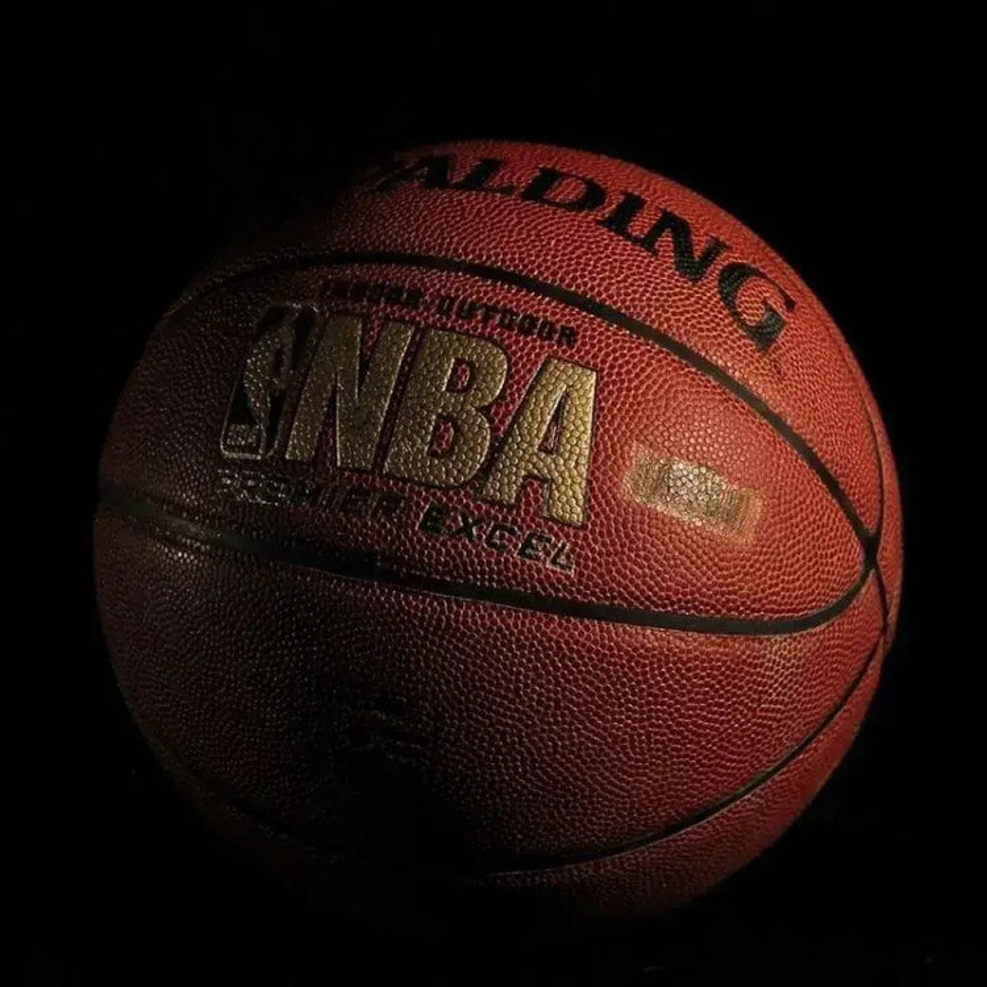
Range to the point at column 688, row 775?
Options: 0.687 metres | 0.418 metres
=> 0.687 metres
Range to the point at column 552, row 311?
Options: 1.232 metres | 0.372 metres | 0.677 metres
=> 0.677 metres
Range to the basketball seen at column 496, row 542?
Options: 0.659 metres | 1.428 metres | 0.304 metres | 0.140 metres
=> 0.659 metres
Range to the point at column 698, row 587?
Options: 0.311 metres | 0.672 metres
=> 0.672 metres
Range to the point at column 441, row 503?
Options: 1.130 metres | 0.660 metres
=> 0.660 metres
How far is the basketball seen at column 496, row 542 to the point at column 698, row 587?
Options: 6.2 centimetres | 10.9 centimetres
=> 6.2 centimetres
